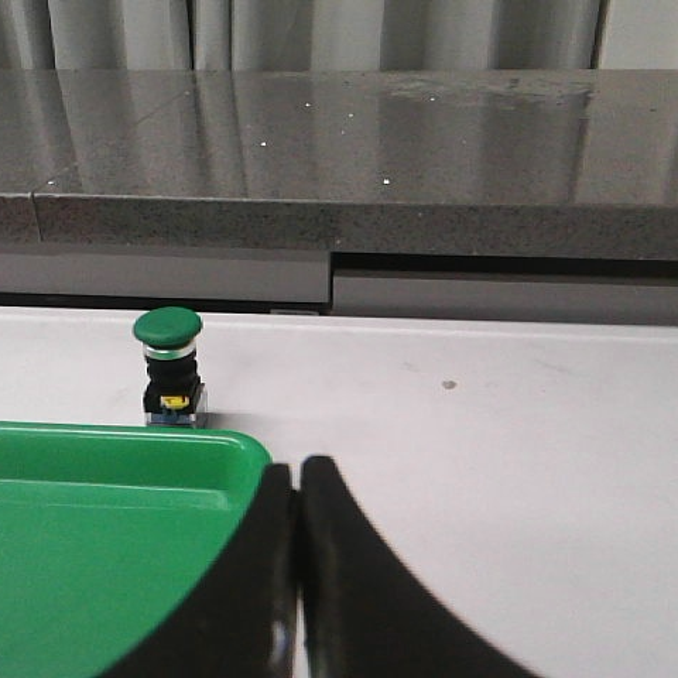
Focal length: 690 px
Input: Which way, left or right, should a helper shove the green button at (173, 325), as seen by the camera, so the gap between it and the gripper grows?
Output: left
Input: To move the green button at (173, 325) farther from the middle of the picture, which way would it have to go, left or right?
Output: left
